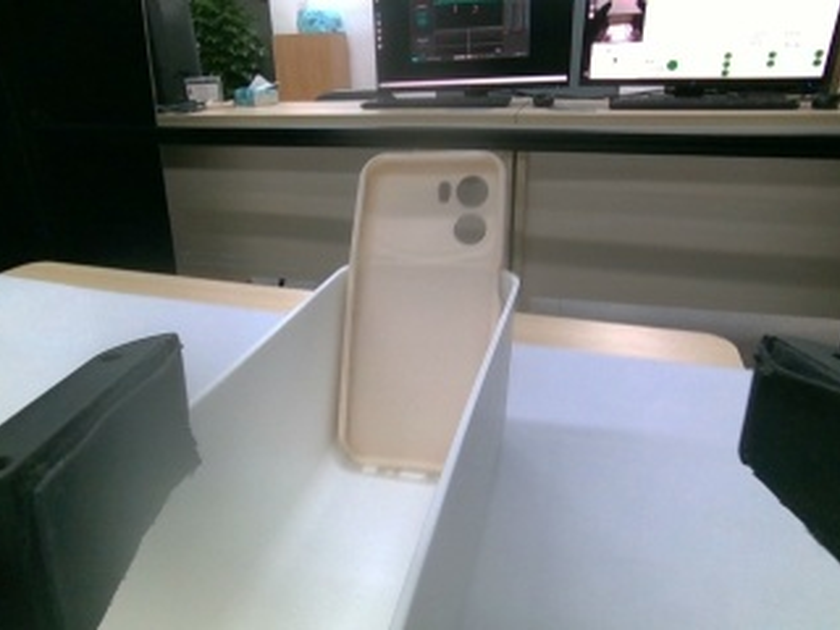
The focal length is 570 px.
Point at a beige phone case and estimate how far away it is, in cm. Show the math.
Pixel: (434, 195)
Edge pixels: (411, 467), (435, 153)
Apparent size = sqrt((435 - 411)^2 + (467 - 153)^2) = 315 px
Real size: about 16.9 cm
Depth = focal length * real size / apparent size = 570 * 16.9 / 315 = 30.6 cm
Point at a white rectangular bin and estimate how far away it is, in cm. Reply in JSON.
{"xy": [290, 544], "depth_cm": 25.8}
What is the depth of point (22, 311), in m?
0.513
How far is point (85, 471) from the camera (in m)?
0.065
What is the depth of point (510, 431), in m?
0.332
